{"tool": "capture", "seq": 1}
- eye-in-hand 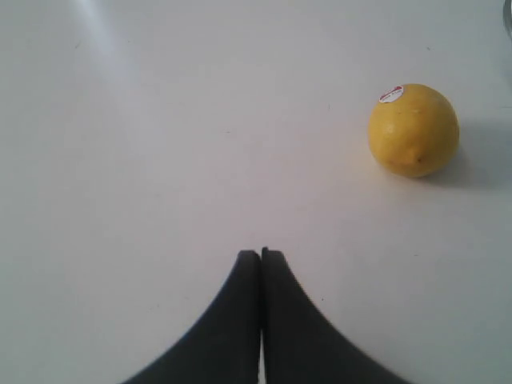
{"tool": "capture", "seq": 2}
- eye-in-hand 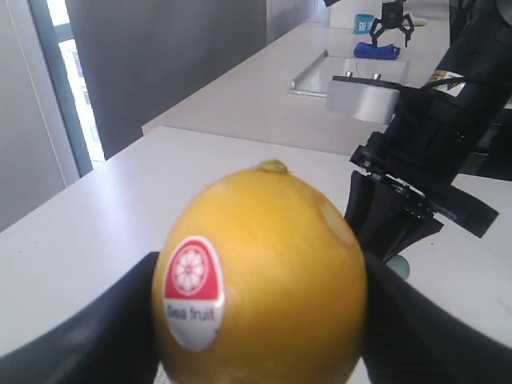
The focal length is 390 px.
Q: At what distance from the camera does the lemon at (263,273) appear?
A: 8.2 cm
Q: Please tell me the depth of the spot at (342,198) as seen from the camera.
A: 60.2 cm
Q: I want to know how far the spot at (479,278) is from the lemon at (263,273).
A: 50.5 cm
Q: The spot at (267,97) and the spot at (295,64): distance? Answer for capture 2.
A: 28.5 cm
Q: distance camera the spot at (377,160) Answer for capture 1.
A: 26.1 cm
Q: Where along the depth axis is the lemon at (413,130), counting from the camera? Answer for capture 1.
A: 23.5 cm
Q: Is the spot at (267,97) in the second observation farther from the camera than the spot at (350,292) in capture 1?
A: yes
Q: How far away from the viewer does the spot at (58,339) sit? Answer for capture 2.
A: 7.2 cm
